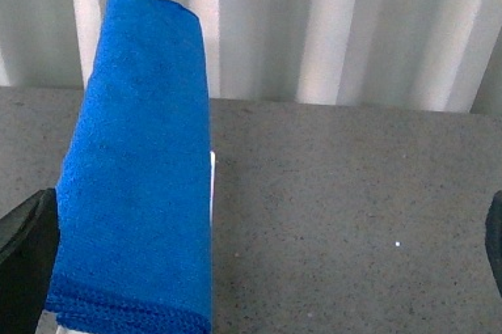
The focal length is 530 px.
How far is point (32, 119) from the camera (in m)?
0.624
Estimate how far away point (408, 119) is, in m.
0.665
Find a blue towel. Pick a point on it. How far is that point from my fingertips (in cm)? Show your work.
Where the fingertips would meet: at (265, 212), depth ≈ 10.2 cm
Blue towel: at (131, 277), depth ≈ 28.2 cm
Forward = object depth - fingertip depth = 28.2 - 10.2 = 18.0 cm
Right of the fingertips ≈ -5.7 cm
Down from the fingertips ≈ 7.3 cm
Straight-line distance = √(forward² + right² + down²) = √(18.0² + (-5.7)² + 7.3²) = 20.2 cm
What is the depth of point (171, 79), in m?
0.416
